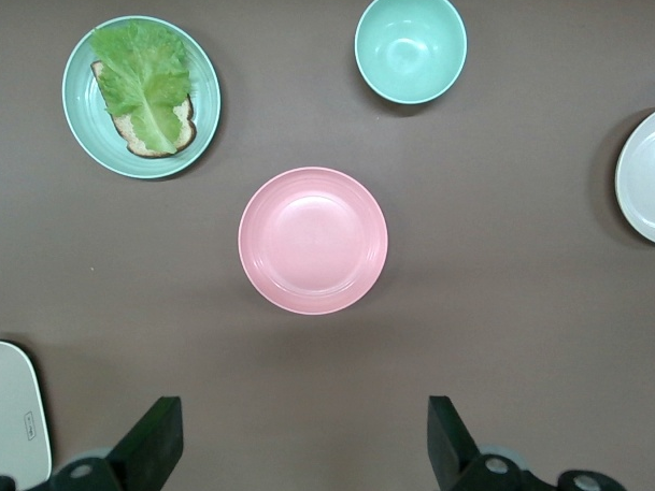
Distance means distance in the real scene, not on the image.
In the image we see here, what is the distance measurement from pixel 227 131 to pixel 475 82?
0.338 metres

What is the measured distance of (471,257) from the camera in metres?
0.581

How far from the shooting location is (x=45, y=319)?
590 mm

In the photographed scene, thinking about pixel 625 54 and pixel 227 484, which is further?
pixel 227 484

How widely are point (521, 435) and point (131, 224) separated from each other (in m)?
0.643

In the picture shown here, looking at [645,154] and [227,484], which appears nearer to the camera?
[645,154]

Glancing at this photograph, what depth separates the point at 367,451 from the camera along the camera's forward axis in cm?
61.6

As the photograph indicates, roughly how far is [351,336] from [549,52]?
470 mm

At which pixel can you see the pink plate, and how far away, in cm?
(313, 241), 57.6 cm

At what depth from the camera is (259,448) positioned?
61.6cm

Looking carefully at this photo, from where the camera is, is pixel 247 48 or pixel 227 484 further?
pixel 227 484

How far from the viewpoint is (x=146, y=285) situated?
1.920ft

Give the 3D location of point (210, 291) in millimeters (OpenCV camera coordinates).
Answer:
(-165, 65, 587)

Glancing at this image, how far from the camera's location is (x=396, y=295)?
23.15 inches

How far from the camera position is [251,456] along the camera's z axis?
2.025ft

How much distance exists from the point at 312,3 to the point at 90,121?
1.073ft

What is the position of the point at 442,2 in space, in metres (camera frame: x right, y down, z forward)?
(0.139, -0.294, 0.501)

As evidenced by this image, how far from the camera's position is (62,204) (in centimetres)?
57.1
